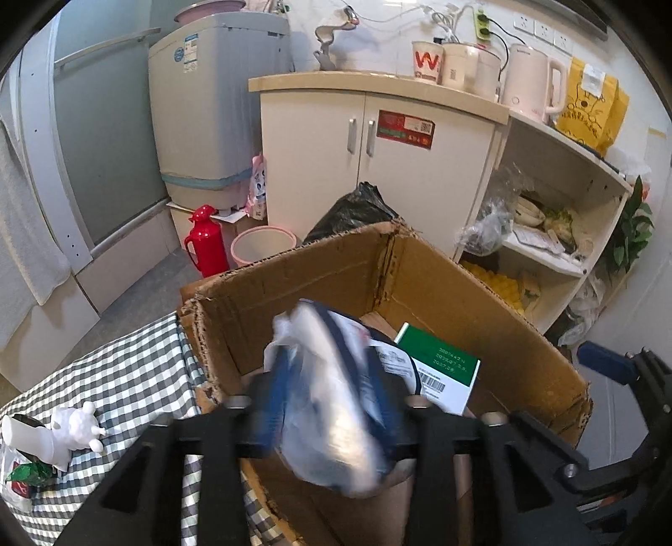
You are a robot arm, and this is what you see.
A straight line from the surface at (469, 293) to the surface at (243, 92) would be 89.7 centimeters long.
The distance separating the surface at (152, 335) and the surface at (176, 297) is roughly 86.2 centimeters.
The camera sees the surface at (132, 365) at a depth of 22.6 centimeters.
Looking at the surface at (152, 335) and the surface at (321, 489), the one further back is the surface at (152, 335).
The distance from the camera to the surface at (391, 236) comes out to 26.9 centimeters.
In the depth comparison of the surface at (469, 293) and the surface at (176, 297), the closer one is the surface at (469, 293).
The surface at (132, 365) lies at a distance from the surface at (391, 236) of about 32.9 centimeters.
Along the camera's viewing axis, the surface at (243, 92) is 65.5 centimeters out.
